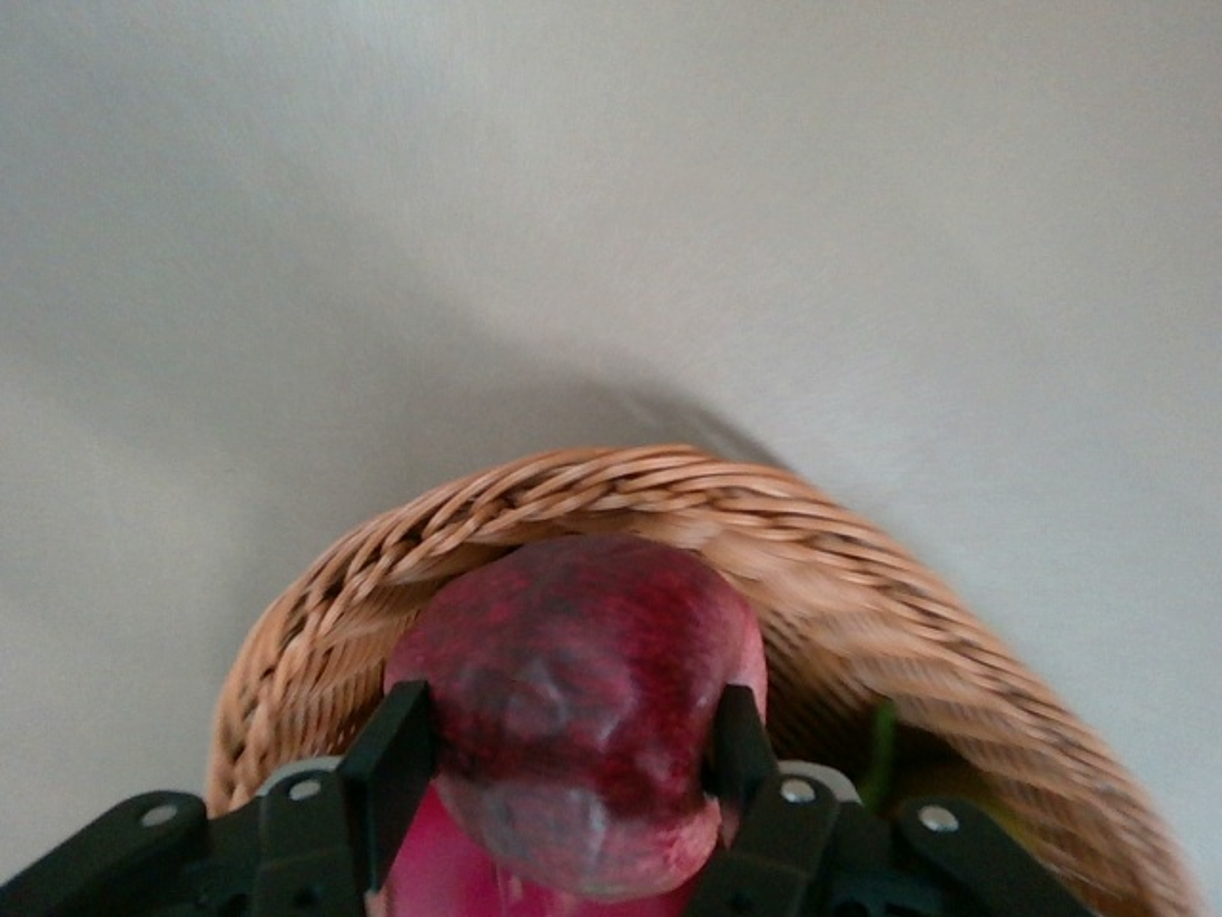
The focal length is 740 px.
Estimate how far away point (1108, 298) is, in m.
0.25
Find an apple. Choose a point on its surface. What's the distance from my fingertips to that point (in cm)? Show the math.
Where the fingertips would meet: pixel (570, 746), depth: about 16.4 cm
Apple: pixel (575, 734), depth: about 12.5 cm
Ahead = object depth - fingertip depth = 12.5 - 16.4 = -3.9 cm
Right of the fingertips: about 0.3 cm
Down from the fingertips: about -1.7 cm
Distance = sqrt(ahead^2 + right^2 + down^2) = sqrt((-3.9)^2 + 0.3^2 + (-1.7)^2) = 4.3 cm
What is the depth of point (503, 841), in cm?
13.4
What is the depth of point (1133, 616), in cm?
27.4
